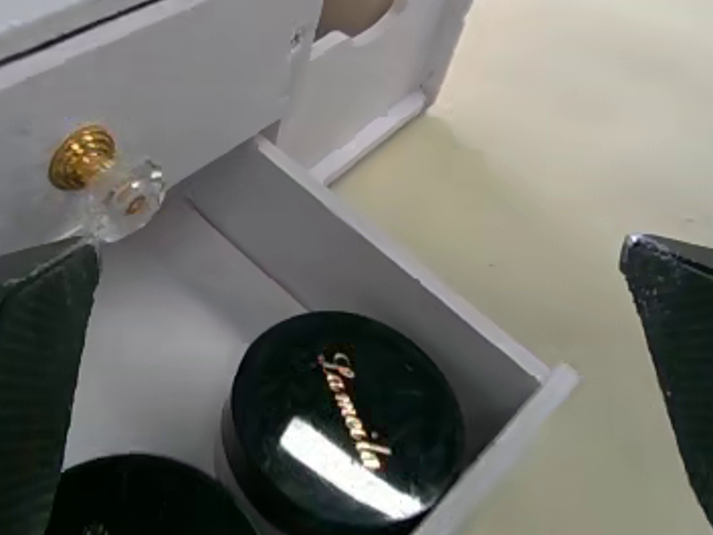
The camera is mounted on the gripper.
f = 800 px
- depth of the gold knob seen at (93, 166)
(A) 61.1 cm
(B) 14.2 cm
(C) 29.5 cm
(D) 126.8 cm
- B
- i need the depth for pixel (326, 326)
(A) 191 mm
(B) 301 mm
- A
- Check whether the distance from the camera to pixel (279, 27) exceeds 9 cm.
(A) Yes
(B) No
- A
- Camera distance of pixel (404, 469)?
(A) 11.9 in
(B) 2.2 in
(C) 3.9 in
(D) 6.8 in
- D
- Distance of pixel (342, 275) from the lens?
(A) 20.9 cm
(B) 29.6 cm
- A
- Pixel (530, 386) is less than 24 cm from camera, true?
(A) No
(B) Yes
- B
